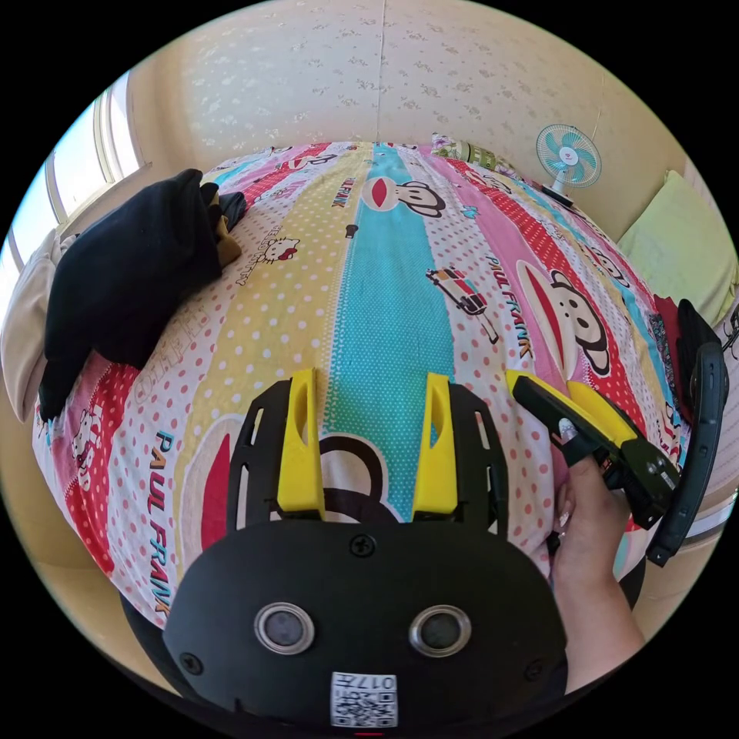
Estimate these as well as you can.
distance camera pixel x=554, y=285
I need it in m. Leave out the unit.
0.238
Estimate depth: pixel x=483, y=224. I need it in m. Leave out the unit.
0.298
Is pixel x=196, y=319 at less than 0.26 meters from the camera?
yep
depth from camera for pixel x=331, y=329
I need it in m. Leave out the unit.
0.167
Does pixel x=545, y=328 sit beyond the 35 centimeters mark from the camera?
nope
